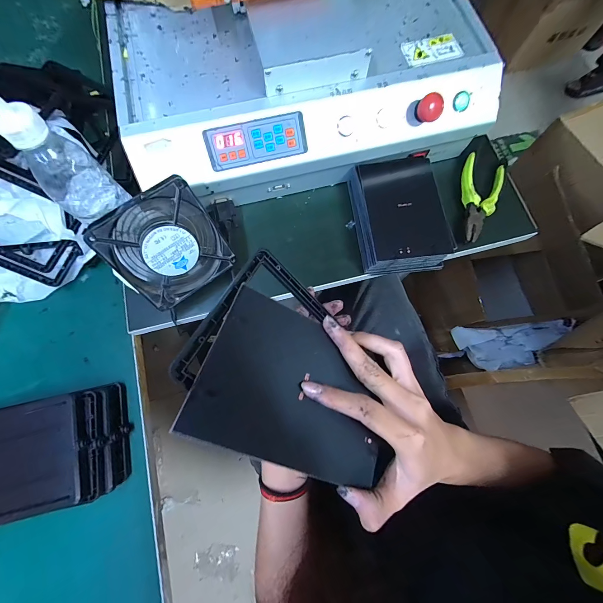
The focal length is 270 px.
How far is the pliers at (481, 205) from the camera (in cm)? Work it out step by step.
Edge pixels: (498, 166), (474, 243)
Real span parallel to the image plane ≈ 11.8 cm
Span in pixels = sqrt((498 - 474)^2 + (243 - 166)^2) = 81 px
Distance = focal length * real span / span in pixels = 270 * 11.8 / 81 = 39.3 cm
